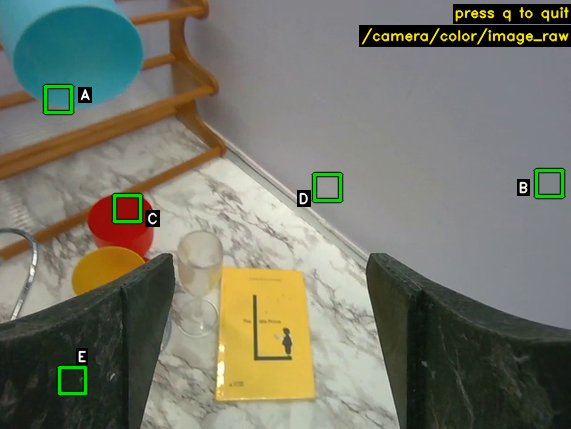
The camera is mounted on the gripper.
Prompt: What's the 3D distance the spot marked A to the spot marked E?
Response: Roughly 0.245 m

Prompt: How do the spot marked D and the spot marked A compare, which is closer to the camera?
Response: The spot marked A

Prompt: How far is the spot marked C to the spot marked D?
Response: Roughly 0.387 m

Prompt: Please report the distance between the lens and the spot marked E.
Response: Roughly 0.076 m

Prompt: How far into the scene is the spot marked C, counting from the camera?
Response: Roughly 0.483 m

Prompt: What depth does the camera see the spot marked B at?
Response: Roughly 0.453 m

